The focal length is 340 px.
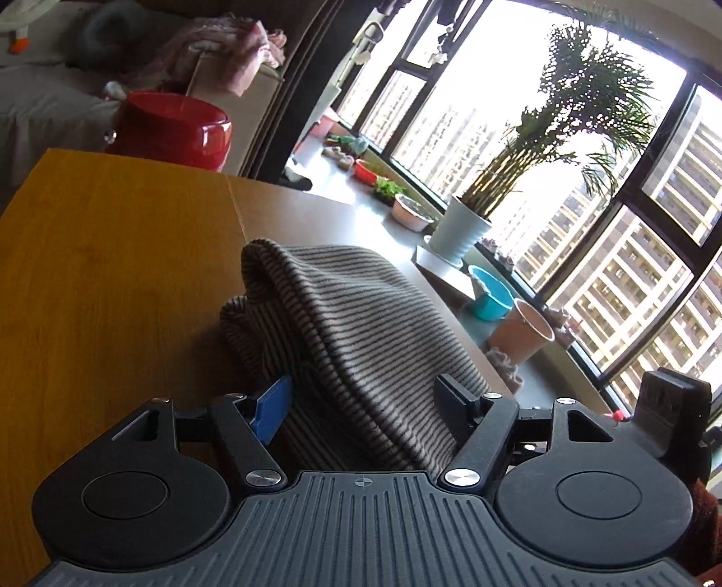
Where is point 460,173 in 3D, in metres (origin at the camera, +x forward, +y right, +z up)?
(2.501, 0.792, 1.002)

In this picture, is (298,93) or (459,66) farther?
(459,66)

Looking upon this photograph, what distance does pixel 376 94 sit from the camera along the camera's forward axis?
3.200 meters

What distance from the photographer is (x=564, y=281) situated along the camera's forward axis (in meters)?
1.873

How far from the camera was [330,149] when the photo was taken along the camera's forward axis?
3003 millimetres

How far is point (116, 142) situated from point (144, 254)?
1.191 ft

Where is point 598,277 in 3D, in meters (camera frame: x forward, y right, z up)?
(1.705, 1.447, 0.132)

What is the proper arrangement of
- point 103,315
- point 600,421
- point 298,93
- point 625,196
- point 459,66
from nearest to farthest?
1. point 600,421
2. point 103,315
3. point 298,93
4. point 625,196
5. point 459,66

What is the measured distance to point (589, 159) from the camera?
1.602 m

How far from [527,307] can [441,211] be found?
109.1cm

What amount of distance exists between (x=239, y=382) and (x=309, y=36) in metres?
1.081

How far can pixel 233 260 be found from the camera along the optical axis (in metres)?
0.300

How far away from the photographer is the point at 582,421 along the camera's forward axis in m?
0.077

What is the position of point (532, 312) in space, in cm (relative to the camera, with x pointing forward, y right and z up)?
(171.9, 95.2, -7.6)

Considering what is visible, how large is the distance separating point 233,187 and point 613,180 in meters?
2.107

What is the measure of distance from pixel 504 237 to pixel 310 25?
1849mm

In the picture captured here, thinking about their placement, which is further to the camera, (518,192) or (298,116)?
(518,192)

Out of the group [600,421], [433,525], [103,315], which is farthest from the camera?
[103,315]

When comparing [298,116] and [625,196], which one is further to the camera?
[625,196]

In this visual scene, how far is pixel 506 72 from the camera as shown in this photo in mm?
2066

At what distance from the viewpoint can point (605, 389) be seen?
1606mm

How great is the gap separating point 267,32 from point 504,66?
7.382 feet

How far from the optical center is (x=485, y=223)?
1.918 m
